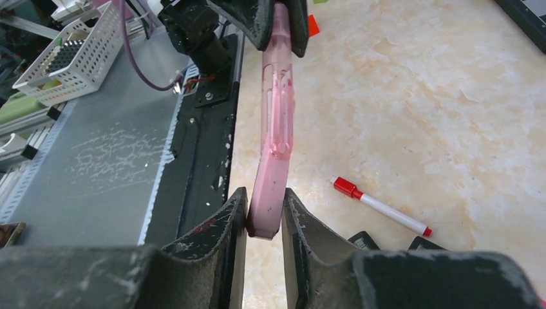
> How far must I translate sideways so my jaws align with the translucent pink pen at (277, 86) (cm)?
right 0.6
> What distance along the pointing axis separates the jaws from the translucent pink pen at (277, 86) (cm)? Leave out the unit.
2.8
